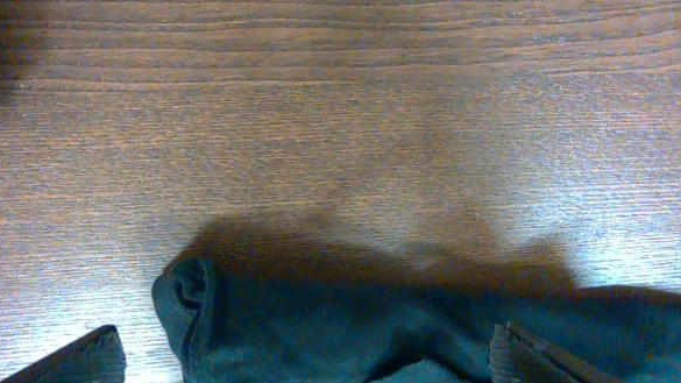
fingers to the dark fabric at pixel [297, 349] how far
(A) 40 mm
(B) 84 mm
B
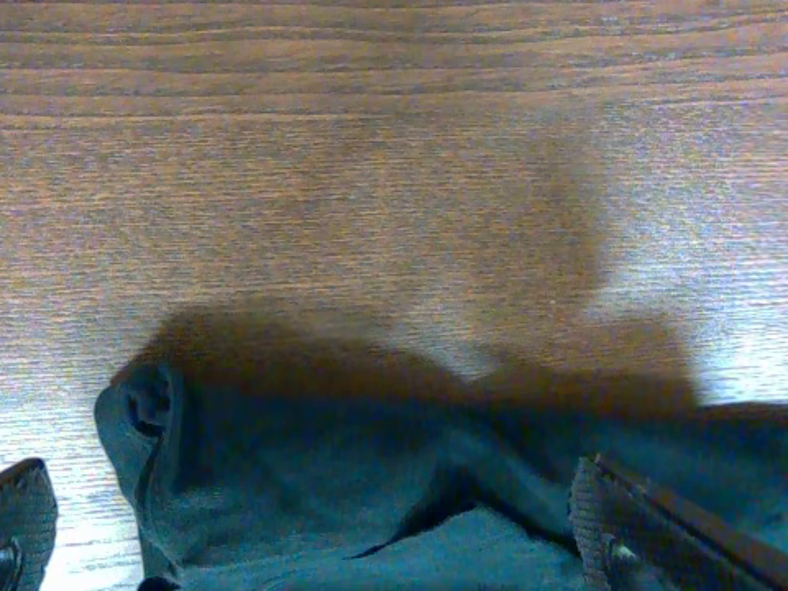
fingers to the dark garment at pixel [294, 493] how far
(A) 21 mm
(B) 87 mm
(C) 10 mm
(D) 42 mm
B
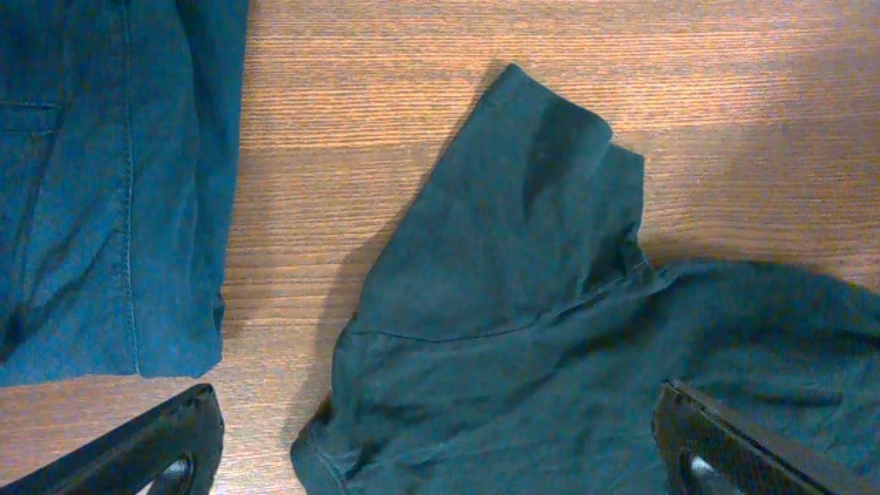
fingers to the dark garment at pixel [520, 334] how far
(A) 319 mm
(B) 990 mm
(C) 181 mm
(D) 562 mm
C
